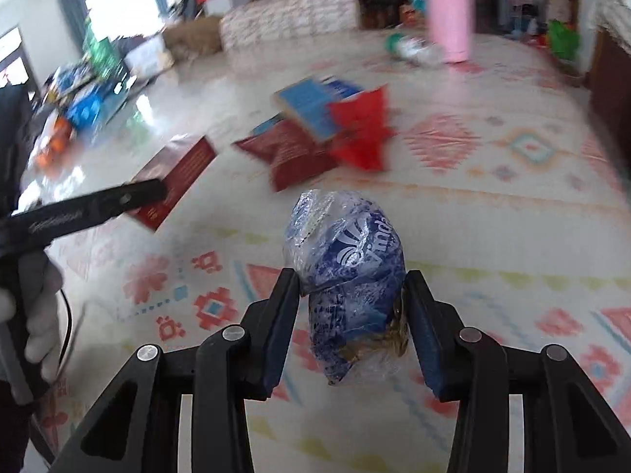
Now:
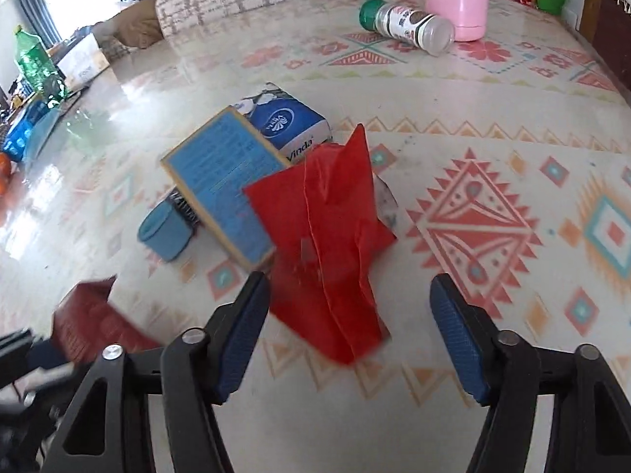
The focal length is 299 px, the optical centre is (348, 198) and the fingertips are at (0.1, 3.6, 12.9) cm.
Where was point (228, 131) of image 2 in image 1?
[311, 87]
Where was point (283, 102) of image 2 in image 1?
[337, 83]
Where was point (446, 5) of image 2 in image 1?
[442, 38]
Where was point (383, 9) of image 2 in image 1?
[402, 40]
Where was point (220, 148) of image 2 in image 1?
[308, 93]
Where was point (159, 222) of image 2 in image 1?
[266, 126]
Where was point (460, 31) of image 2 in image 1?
[450, 55]
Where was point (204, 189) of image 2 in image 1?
[301, 107]
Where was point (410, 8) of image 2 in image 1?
[420, 40]
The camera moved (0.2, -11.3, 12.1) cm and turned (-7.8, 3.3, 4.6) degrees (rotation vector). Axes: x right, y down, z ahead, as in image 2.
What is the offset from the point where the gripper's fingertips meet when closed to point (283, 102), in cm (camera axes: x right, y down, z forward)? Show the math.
In image 1: (337, 83)
Lens distortion: too large to triangulate
Estimated depth ≈ 18.4 cm
Right of the camera ≈ -4.3 cm
Down from the camera ≈ -6.2 cm
Offset = (right, down, depth) - fingertips = (-4.3, -6.2, 18.4) - (0.1, 3.6, 12.9) = (-4.4, -9.8, 5.5) cm
Between the fingers? no
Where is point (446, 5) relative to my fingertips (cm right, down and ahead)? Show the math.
In image 1: (442, 38)
Lens distortion: large, but it has little effect on this depth
Corrected for the turn = (442, 38) rotated by (7.8, -3.3, -4.6) degrees = (415, -23)
Shift in x = 415 - 446 = -31 px
Pixels from centre = 415 - 348 = 67 px
Depth = (focal length × move right - pixels from centre × move ahead) / shift = (299 × 0.2 - 67 × 12.1) / (-31) = (59.8 - 810.7) / (-31) = -750.9 / (-31) = 24.2 cm
Right of the camera ≈ 9.8 cm
Down from the camera ≈ -19.3 cm
Offset = (right, down, depth) - fingertips = (9.8, -19.3, 24.2) - (0.1, 3.6, 12.9) = (9.7, -22.9, 11.3) cm
Between the fingers? no
